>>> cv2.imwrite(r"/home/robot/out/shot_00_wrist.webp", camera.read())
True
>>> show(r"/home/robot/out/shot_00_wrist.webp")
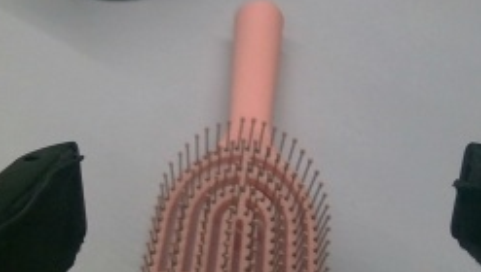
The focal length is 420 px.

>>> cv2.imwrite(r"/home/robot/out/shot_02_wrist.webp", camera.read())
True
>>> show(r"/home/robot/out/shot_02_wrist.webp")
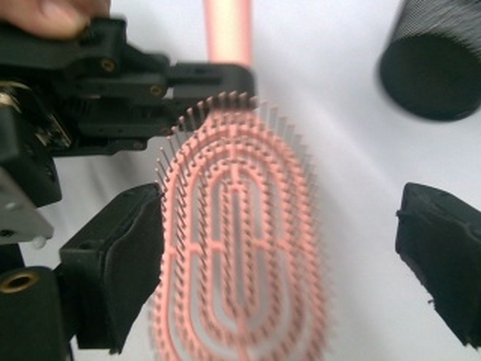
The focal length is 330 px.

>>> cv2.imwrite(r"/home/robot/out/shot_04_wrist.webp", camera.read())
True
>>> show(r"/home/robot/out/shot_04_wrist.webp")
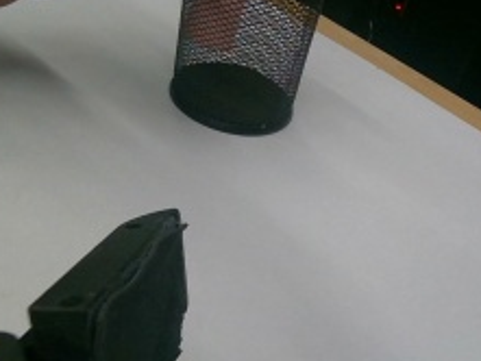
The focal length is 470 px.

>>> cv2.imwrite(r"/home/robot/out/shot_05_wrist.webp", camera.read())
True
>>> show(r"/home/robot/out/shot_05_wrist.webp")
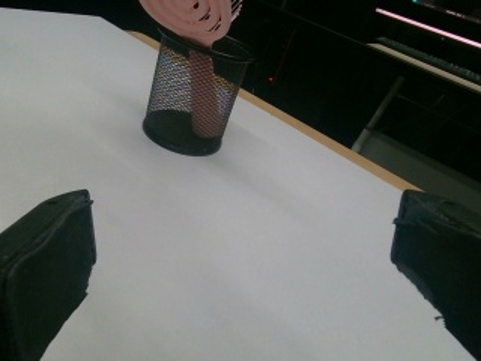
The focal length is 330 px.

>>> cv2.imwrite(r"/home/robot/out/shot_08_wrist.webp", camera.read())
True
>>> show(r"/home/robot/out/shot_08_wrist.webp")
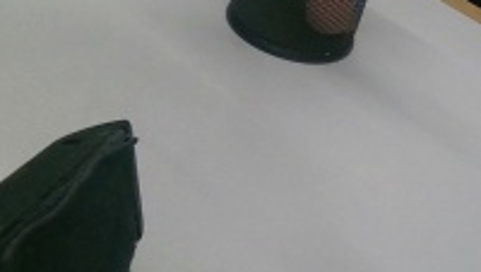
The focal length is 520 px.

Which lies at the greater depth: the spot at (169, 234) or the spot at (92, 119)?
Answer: The spot at (92, 119)
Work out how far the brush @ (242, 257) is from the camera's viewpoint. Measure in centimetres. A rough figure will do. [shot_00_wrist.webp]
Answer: 17cm
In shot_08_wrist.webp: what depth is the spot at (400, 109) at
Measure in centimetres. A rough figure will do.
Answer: 29cm
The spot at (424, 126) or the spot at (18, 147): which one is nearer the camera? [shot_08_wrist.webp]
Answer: The spot at (18, 147)
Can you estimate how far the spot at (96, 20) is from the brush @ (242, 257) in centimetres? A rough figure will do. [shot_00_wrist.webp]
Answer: 19cm
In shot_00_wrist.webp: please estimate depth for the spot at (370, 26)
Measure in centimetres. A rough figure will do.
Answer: 30cm
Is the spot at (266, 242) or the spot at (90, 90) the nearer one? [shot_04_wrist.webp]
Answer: The spot at (266, 242)
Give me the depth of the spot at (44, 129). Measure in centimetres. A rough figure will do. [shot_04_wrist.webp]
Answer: 27cm
